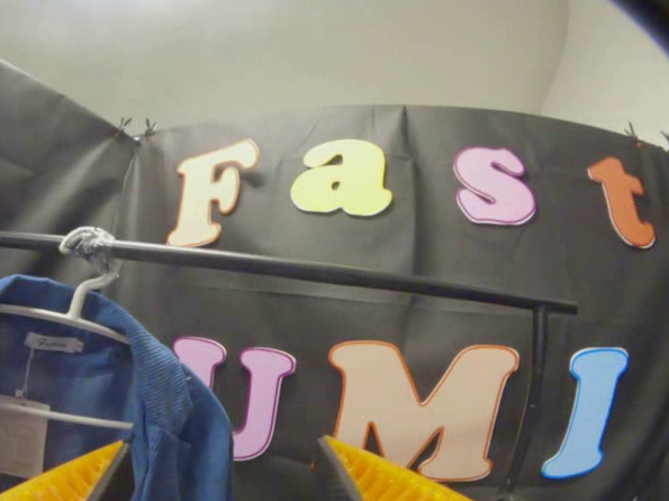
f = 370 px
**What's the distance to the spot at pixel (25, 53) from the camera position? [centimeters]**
Approx. 87.6 cm

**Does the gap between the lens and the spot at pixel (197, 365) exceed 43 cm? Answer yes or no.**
Yes

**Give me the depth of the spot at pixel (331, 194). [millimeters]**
Approx. 846 mm

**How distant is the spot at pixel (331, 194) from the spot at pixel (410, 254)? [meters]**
Approx. 0.255 m

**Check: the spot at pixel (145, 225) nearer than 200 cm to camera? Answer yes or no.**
Yes

